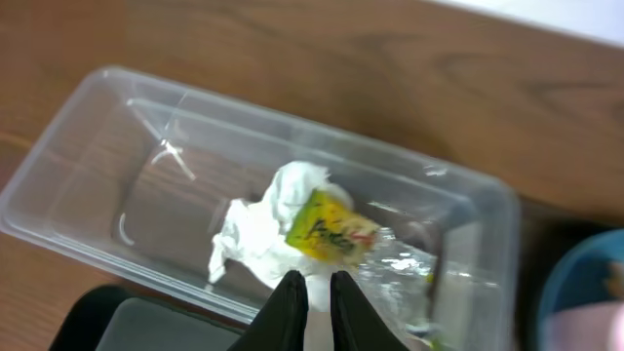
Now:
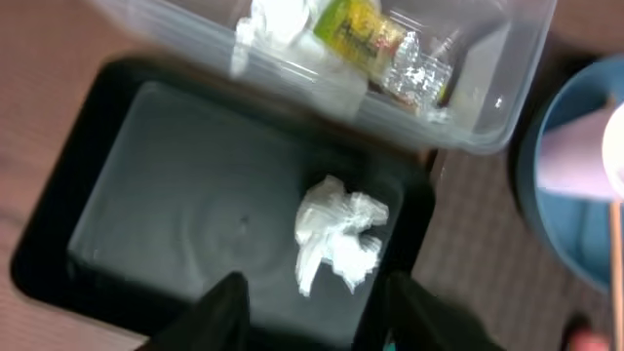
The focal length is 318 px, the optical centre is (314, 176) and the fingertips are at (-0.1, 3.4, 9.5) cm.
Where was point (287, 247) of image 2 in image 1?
out of view
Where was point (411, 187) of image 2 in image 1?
out of view
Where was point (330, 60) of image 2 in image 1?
[304, 265]
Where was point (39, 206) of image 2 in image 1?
out of view
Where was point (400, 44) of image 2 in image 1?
[375, 238]
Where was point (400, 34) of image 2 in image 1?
[374, 229]
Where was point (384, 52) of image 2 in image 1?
[361, 246]
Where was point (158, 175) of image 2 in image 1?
out of view
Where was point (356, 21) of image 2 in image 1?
[329, 221]
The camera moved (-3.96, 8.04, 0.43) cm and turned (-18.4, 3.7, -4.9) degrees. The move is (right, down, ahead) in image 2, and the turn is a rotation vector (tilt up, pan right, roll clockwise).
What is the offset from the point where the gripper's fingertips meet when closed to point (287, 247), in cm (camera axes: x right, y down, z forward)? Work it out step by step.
Same point in image 1: out of view, so can't triangulate
Estimated depth ≈ 27.1 cm
Right of the camera = (x - centre x) · depth / focal length = (287 - 314) · 27.1 / 318 = -2.3 cm
Down from the camera = (y - centre y) · depth / focal length = (247 - 176) · 27.1 / 318 = 6.1 cm
Offset = (right, down, depth) - fingertips = (-2.3, 6.1, 27.1) - (-0.1, 3.4, 9.5) = (-2.2, 2.7, 17.6) cm
Would the fingertips close on that exact spot? no
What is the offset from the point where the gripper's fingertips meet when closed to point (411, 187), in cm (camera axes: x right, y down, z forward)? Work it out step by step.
Same point in image 1: out of view, so can't triangulate
Estimated depth ≈ 27.9 cm
Right of the camera = (x - centre x) · depth / focal length = (411 - 314) · 27.9 / 318 = 8.5 cm
Down from the camera = (y - centre y) · depth / focal length = (187 - 176) · 27.9 / 318 = 1.0 cm
Offset = (right, down, depth) - fingertips = (8.5, 1.0, 27.9) - (-0.1, 3.4, 9.5) = (8.6, -2.4, 18.4) cm
Would the fingertips close on that exact spot? no
